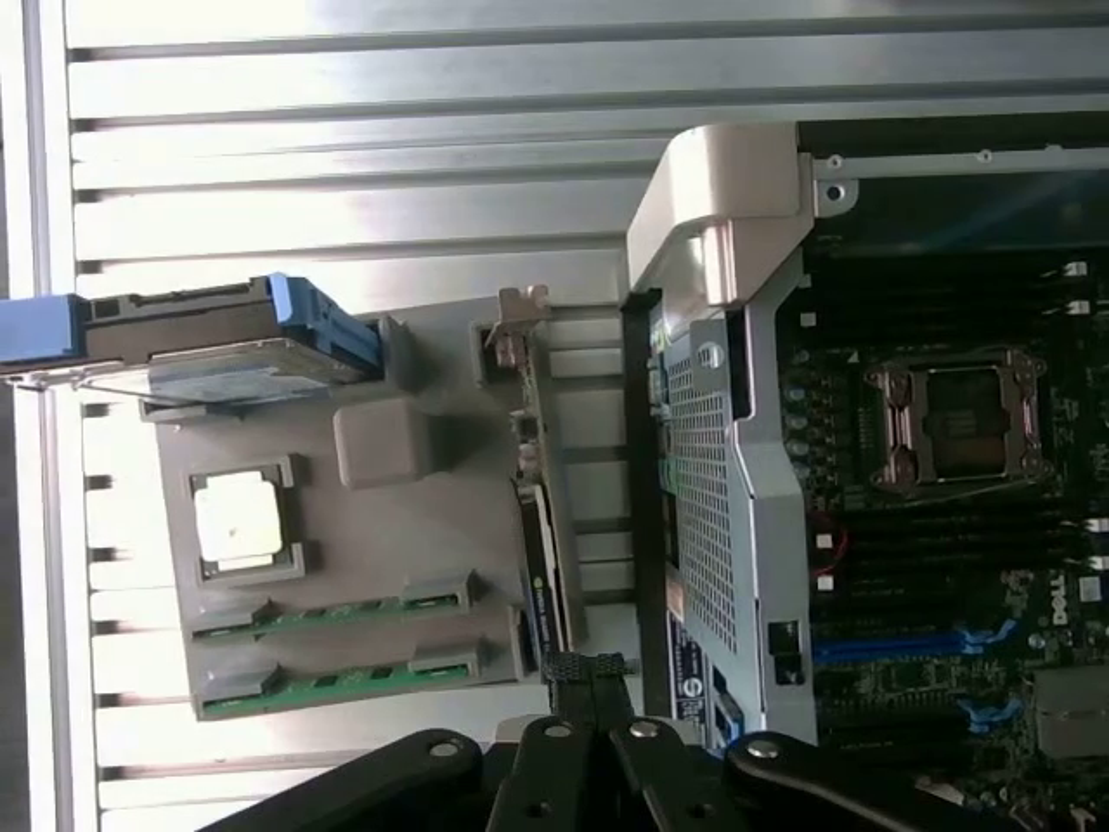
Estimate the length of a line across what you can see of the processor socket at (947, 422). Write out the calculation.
Physical size ~ 8.4 cm
Endpoints: (884, 428), (1036, 414)
Size in pixels = sqrt((1036 - 884)**2 + (428 - 414)**2) = 153 px
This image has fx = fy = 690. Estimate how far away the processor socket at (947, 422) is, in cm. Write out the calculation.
Depth = focal length * physical size / size in pixels = 690 * 8.4 / 153 = 37.9 cm
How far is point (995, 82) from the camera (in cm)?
39.7
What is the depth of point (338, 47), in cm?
38.5
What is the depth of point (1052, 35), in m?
0.40
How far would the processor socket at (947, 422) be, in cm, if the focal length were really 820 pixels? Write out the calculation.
Depth = focal length * physical size / size in pixels = 820 * 8.4 / 153 = 45.0 cm
